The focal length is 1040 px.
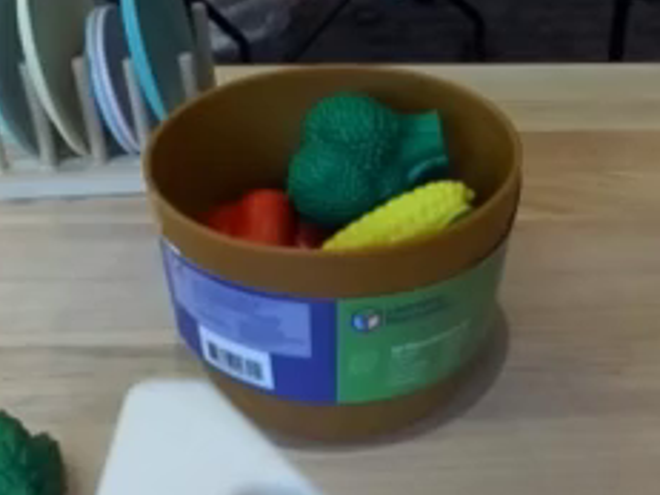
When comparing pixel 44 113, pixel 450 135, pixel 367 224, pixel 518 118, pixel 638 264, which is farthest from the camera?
pixel 518 118

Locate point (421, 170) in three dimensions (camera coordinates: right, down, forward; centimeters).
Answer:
(3.6, -3.0, 40.0)

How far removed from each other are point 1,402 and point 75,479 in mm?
57

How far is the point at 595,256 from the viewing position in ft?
1.604

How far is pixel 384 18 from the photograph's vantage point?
9.565 ft

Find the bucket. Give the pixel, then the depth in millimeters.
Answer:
(335, 316), 349 millimeters

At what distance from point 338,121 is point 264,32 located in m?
2.476

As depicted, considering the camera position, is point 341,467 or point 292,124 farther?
point 292,124

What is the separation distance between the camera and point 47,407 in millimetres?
424

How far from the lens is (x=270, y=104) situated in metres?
0.439

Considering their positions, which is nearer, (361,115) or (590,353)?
(361,115)

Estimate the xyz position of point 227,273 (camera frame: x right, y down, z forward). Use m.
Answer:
(-0.034, 0.009, 0.349)

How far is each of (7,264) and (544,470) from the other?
27.3 centimetres

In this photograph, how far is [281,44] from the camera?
2.778m

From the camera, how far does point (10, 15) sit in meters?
0.517

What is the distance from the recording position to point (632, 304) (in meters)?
0.458

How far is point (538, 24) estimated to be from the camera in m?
2.855
